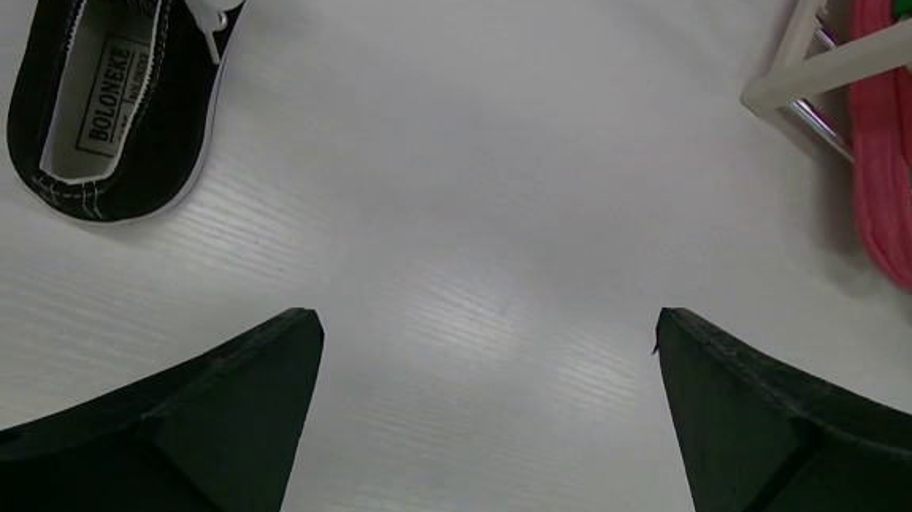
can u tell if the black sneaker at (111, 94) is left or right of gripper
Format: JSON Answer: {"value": "left"}
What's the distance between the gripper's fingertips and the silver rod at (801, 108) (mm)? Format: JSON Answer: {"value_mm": 322}
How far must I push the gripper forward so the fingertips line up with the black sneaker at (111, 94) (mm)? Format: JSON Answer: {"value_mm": 121}
